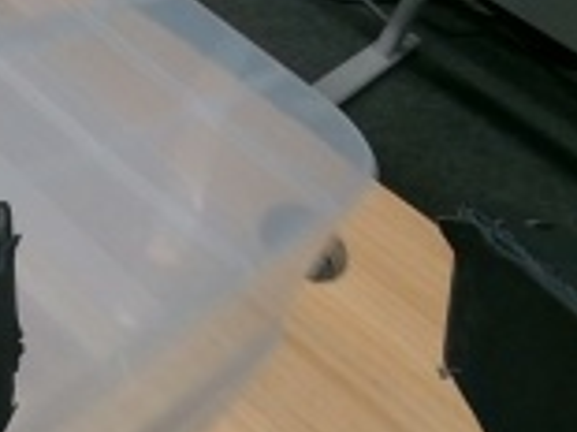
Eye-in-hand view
Is pixel <429, 65> in excess of 400 cm from the lens? Write 1 for yes and 0 for no.
=> 0
How big is the depth gap between pixel <493, 162> and pixel <452, 407>? Use cm. Digits only.
=> 132
Estimate how far from the lens pixel <344, 35> is. Use cm. Digits only.
=> 185
How far does the camera sit from pixel <411, 54>? Use cm. Digits only.
=> 191
How far into the scene is pixel <433, 165>, counting from the camera? Use cm. Digits only.
=> 167
What depth would a depth sensor at the camera report for pixel <485, 68>? Use cm. Digits only.
=> 198
